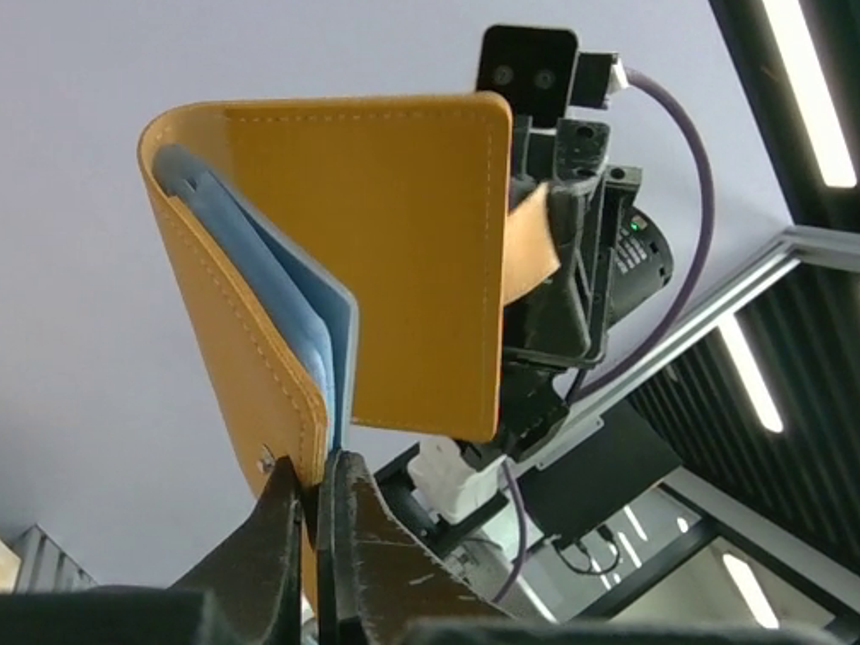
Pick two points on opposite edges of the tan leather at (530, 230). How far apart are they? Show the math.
Physical size ~ 2.8 cm
Edges: (530, 193), (530, 289)
Apparent size = 289 - 193 = 96 px
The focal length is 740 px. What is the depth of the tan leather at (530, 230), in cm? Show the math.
Depth = focal length * physical size / apparent size = 740 * 2.8 / 96 = 21.6 cm
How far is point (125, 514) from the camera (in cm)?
81.9
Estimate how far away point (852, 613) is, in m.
3.90
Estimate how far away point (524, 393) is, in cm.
37.6
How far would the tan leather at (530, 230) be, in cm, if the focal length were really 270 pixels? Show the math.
Depth = focal length * physical size / apparent size = 270 * 2.8 / 96 = 7.9 cm
